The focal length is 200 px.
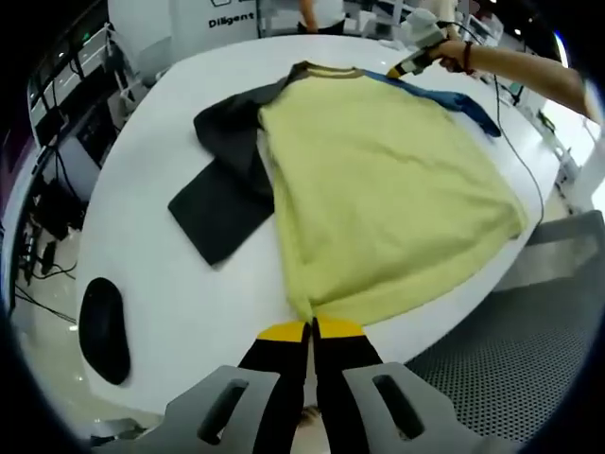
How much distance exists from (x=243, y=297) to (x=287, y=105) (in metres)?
0.23

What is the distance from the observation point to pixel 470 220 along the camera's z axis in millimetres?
146

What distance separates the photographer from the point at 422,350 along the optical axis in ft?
0.36

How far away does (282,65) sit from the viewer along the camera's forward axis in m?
0.35

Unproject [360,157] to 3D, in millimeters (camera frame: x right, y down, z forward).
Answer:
(51, -65, 177)

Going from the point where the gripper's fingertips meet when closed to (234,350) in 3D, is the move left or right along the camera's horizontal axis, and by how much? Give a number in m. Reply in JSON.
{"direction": "left", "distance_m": 0.046}

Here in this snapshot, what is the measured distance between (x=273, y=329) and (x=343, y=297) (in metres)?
0.05

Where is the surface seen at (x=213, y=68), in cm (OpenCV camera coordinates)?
(-26.2, -44.2, 38.3)

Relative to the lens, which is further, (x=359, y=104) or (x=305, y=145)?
(x=359, y=104)

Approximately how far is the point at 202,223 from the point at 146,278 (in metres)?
0.07

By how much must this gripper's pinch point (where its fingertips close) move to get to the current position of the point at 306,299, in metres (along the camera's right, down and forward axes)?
(0.002, -0.005, -0.004)

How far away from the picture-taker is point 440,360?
0.10 meters

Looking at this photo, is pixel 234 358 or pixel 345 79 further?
pixel 345 79

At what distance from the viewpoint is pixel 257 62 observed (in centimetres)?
37.3

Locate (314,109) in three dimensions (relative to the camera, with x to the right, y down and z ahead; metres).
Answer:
(0.009, -0.146, 0.219)

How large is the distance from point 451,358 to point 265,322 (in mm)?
146

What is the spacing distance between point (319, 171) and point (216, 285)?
0.403 ft

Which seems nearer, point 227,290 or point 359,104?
point 227,290

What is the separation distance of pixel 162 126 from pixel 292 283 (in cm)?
33.3

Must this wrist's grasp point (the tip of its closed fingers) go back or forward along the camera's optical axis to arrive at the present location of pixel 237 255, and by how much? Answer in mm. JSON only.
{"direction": "forward", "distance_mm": 20}

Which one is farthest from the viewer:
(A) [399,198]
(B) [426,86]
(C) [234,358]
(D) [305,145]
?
(B) [426,86]

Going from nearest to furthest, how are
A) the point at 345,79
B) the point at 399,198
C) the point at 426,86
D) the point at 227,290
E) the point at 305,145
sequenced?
1. the point at 227,290
2. the point at 399,198
3. the point at 305,145
4. the point at 345,79
5. the point at 426,86

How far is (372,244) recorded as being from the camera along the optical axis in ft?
0.43

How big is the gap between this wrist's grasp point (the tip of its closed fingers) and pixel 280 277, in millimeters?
26

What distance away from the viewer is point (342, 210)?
14.7cm

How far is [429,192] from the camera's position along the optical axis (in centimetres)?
15.9

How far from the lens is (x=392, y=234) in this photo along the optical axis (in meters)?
0.14
